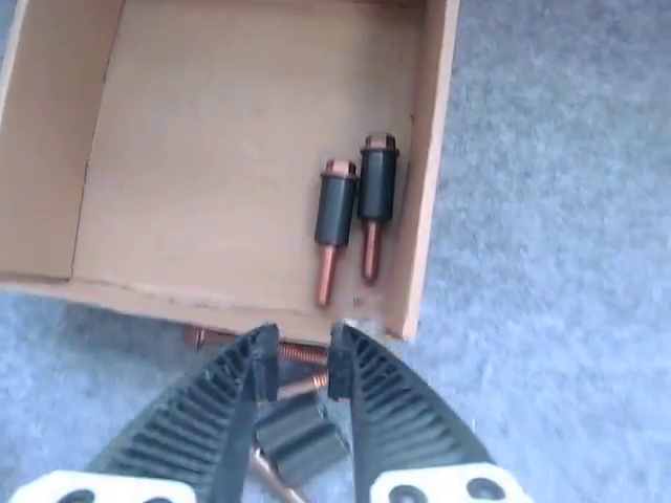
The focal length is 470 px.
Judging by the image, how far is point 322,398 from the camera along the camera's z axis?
0.796 ft

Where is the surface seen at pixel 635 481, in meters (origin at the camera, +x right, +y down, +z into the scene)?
(0.146, 0.115, 0.236)

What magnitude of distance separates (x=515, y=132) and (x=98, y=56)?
0.728 ft

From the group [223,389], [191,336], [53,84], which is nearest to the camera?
[223,389]

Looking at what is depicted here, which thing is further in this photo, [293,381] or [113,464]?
[293,381]

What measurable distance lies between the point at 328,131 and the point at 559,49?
0.428 ft

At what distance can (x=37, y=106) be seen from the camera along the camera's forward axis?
208 millimetres

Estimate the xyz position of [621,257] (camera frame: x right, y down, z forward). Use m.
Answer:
(0.142, 0.003, 0.243)

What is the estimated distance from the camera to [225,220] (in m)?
0.255

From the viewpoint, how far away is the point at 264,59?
26.1cm

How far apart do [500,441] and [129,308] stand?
0.190 meters

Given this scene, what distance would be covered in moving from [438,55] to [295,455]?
19.5 cm

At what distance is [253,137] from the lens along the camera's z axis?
257mm

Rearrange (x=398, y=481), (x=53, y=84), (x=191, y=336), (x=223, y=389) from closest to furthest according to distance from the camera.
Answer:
(x=398, y=481) → (x=223, y=389) → (x=53, y=84) → (x=191, y=336)

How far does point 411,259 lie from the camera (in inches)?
7.35

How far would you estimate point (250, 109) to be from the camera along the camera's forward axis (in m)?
0.259

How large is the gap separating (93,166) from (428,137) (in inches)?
7.18

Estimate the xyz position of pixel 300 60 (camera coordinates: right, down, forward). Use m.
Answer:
(-0.024, -0.105, 0.260)

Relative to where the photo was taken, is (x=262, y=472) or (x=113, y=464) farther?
(x=262, y=472)

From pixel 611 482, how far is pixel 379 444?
213 mm

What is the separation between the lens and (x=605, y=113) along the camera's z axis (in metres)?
0.250

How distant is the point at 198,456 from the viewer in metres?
0.082
